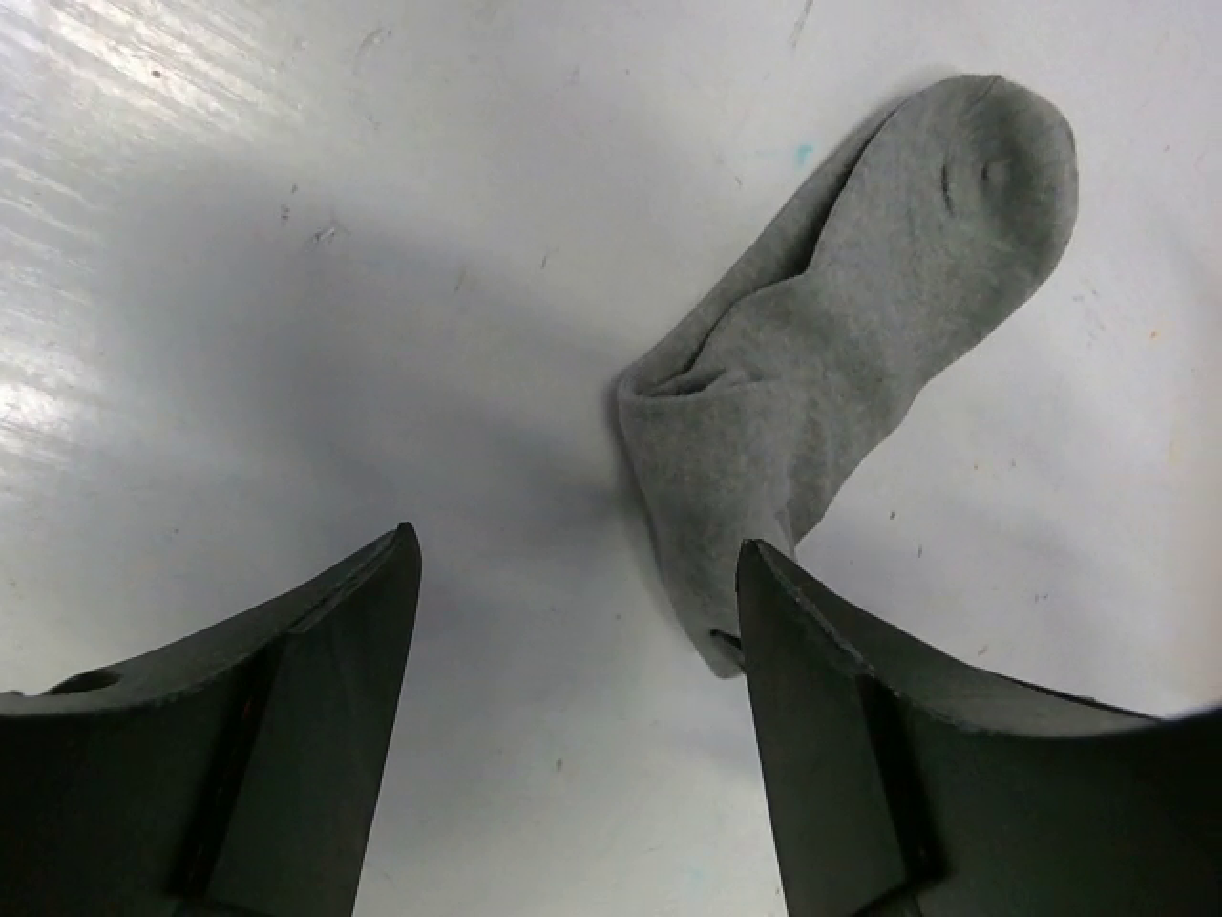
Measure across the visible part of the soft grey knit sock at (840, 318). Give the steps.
Physical size ≈ 17.1 cm
Endpoints: (658, 551), (1021, 88)
Apparent size = sqrt((1021 - 658)^2 + (551 - 88)^2) = 588 px
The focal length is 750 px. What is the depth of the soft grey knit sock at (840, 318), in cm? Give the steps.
Distance from the camera = focal length * physical size / apparent size = 750 * 17.1 / 588 = 21.8 cm
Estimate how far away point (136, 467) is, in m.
0.152
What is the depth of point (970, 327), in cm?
25.0
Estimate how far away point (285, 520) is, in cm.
16.9
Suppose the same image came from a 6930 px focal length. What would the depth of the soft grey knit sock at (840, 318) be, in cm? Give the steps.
Distance from the camera = focal length * physical size / apparent size = 6930 * 17.1 / 588 = 201.5 cm
